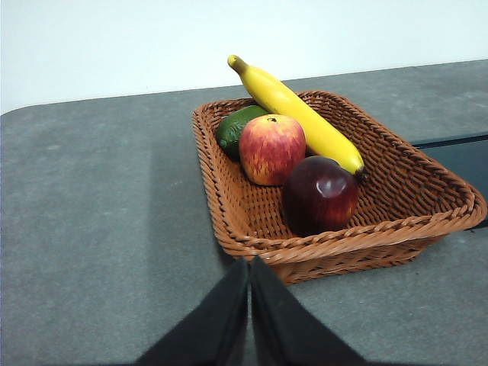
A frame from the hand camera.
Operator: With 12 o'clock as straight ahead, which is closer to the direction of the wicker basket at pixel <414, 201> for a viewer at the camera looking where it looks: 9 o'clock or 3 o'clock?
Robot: 3 o'clock
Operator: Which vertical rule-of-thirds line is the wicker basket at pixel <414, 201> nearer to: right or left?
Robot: Right
